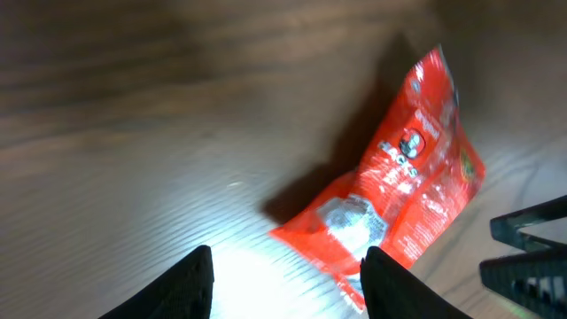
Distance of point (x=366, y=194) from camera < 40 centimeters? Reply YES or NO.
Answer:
YES
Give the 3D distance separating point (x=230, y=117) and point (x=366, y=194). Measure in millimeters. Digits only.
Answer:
93
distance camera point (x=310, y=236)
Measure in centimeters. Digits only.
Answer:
16.9
